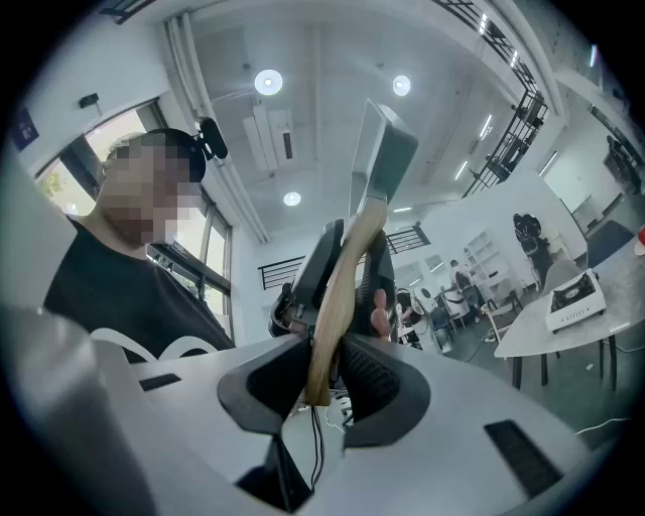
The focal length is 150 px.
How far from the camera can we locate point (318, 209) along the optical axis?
580.9cm

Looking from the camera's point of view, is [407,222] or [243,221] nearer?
[243,221]

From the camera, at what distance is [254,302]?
351.8cm

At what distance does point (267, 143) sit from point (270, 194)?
6.111 feet

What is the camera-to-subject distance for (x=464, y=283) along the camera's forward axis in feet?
10.870

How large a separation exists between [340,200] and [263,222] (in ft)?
10.195

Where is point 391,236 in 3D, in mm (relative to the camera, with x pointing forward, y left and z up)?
(5341, -2432, 784)

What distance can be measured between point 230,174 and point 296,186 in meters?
2.374

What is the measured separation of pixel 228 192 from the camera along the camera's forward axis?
124.39 inches

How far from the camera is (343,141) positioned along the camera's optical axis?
13.310ft

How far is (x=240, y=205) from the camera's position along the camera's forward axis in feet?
11.759

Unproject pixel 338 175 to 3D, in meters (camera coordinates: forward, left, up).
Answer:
(5.023, -0.438, 2.910)

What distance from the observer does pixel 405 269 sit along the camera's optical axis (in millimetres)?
4814

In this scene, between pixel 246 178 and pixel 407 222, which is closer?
pixel 246 178

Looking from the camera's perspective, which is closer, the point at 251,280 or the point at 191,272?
the point at 191,272

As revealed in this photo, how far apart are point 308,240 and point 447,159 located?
292.82 inches

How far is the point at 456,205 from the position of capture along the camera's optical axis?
3476mm
